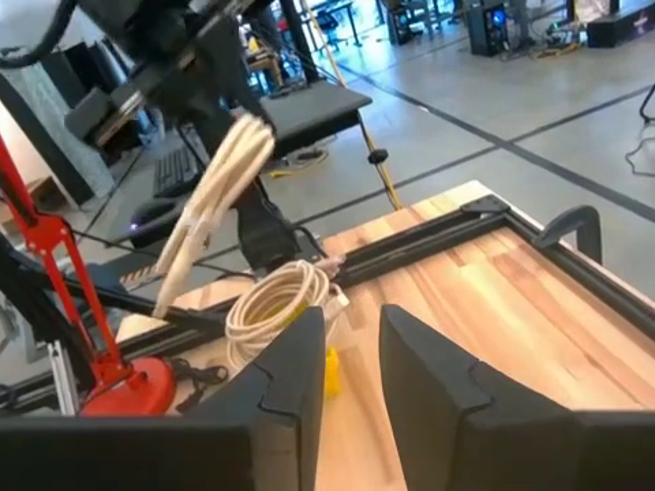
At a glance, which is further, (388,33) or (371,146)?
(388,33)

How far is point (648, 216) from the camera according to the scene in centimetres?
194.8

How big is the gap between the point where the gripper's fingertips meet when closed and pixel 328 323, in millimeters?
418

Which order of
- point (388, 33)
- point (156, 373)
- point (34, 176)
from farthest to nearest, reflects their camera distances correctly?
point (388, 33) → point (34, 176) → point (156, 373)

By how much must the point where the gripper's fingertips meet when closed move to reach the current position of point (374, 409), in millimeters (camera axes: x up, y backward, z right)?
(-172, -404, 48)

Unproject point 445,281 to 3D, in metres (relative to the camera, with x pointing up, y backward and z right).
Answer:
(-0.054, -0.665, 0.176)

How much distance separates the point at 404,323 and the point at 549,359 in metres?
0.48

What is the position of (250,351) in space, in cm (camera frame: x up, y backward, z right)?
(-12.0, -49.6, -8.8)

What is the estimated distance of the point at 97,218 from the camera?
13.749ft

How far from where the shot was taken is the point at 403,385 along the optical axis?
90mm

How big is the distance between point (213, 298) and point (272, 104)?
861 mm

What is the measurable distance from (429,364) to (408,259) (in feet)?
2.18

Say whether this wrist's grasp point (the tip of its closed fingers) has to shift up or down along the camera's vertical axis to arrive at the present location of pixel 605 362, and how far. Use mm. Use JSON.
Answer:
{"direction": "down", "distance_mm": 104}

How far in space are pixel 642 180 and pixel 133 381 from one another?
243.3cm

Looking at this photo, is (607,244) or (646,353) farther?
(607,244)

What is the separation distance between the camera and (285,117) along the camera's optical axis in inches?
49.61

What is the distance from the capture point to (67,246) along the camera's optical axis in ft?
1.75

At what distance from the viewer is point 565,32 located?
415.2 cm

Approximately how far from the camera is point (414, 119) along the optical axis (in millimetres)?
4020

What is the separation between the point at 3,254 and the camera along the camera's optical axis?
23.43 inches

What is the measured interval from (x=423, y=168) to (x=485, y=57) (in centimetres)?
253.1

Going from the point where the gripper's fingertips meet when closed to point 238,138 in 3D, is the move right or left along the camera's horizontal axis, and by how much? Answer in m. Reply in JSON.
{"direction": "left", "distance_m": 0.063}

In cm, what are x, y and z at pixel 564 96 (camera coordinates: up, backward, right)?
(110.4, -331.5, 174.9)

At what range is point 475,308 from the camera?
598 millimetres

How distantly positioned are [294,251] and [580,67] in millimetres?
3932

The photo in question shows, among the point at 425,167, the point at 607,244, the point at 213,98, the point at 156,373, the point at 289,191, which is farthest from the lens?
the point at 289,191

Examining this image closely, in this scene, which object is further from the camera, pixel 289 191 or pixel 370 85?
pixel 370 85
